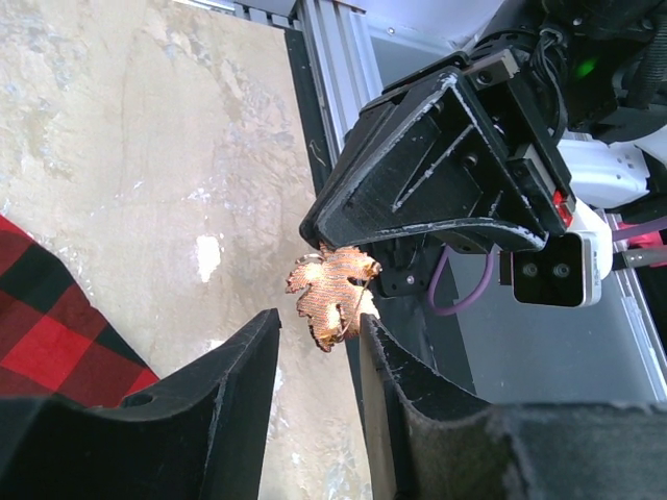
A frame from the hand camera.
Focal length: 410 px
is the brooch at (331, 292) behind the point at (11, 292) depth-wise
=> No
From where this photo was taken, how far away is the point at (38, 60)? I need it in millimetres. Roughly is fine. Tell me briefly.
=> Its depth is about 334 millimetres.
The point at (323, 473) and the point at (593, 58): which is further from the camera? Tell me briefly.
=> My answer is the point at (323, 473).
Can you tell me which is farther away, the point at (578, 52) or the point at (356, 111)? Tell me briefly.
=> The point at (356, 111) is the farther one.
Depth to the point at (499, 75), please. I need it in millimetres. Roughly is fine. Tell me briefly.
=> Estimated at 158 millimetres.
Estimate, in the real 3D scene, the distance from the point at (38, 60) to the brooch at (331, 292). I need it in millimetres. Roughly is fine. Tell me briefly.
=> I get 357 millimetres.
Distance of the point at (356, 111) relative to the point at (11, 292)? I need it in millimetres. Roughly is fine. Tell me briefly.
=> Around 386 millimetres.
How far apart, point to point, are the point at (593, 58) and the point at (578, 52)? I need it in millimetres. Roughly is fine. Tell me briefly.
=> 13 millimetres or so.
